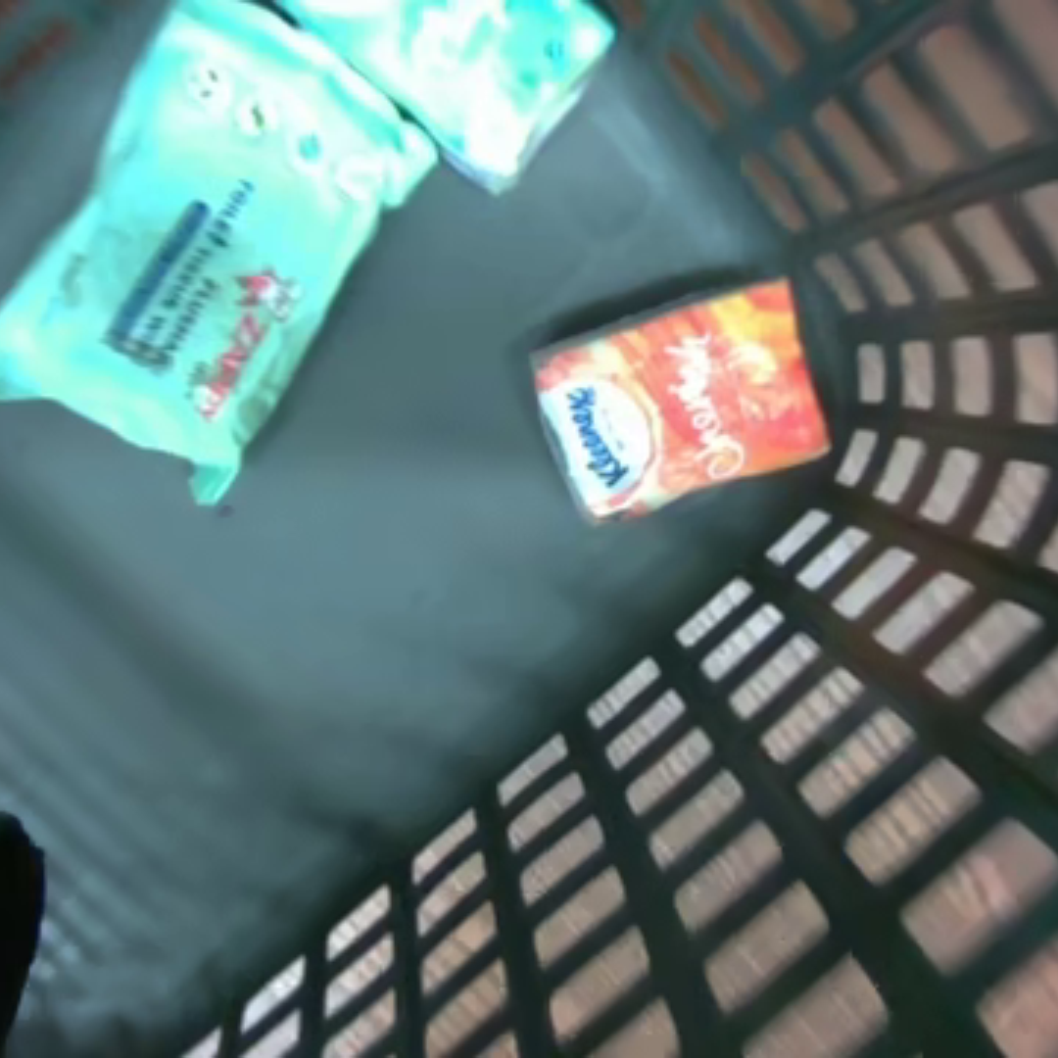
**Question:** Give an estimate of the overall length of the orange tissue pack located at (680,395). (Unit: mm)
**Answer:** The estimate for the length of the orange tissue pack located at (680,395) is 75 mm.

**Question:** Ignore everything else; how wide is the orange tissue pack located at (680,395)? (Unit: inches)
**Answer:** To fit around the orange tissue pack located at (680,395), the fingers should spread 2.0 in.

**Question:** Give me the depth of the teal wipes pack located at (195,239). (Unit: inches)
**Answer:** The camera sees the teal wipes pack located at (195,239) at a depth of 9.9 in.

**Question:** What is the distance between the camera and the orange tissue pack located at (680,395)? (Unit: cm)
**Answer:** The z-distance from the camera to the orange tissue pack located at (680,395) is 26.6 cm.

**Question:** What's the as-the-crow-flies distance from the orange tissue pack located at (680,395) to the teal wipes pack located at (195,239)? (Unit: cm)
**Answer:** A straight line from the orange tissue pack located at (680,395) to the teal wipes pack located at (195,239) would be 13.7 cm long.

